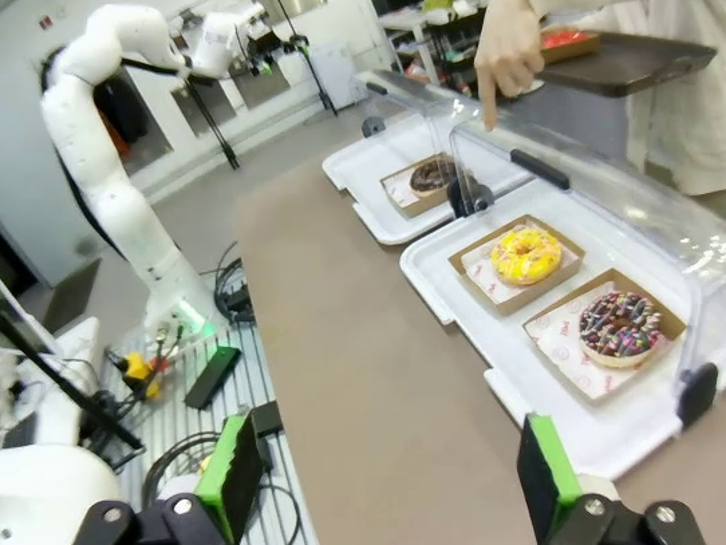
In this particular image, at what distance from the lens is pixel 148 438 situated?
0.88 m

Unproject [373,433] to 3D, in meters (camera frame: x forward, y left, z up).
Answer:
(0.536, -0.011, -0.184)

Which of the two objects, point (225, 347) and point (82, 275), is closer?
point (225, 347)

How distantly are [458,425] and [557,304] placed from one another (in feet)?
0.59

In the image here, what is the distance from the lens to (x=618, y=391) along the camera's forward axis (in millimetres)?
439

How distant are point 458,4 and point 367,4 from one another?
4.953ft

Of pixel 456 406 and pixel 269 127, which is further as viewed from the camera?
pixel 269 127

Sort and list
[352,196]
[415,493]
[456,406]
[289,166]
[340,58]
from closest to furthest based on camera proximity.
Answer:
[415,493] < [456,406] < [352,196] < [289,166] < [340,58]

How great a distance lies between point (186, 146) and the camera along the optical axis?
12.926 feet

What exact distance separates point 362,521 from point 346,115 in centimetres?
372.1

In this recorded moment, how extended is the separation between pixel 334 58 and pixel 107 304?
8.667 feet

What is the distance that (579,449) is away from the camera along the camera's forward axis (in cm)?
41.3

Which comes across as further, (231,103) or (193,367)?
(231,103)

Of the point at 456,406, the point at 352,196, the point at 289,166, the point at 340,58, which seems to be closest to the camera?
the point at 456,406

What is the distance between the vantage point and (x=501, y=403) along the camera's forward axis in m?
0.50

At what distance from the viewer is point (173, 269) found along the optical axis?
1.02m

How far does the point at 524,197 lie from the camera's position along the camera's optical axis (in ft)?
2.42

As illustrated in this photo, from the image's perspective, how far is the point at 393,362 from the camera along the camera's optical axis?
60.8 centimetres

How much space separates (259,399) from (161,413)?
9.95 inches

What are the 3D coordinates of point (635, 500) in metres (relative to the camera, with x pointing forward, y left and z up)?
(0.359, -0.249, -0.205)

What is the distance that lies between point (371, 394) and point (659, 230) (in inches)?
14.86

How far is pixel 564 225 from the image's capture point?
0.66 m

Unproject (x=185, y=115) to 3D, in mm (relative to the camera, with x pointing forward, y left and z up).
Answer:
(3822, 1510, 1347)
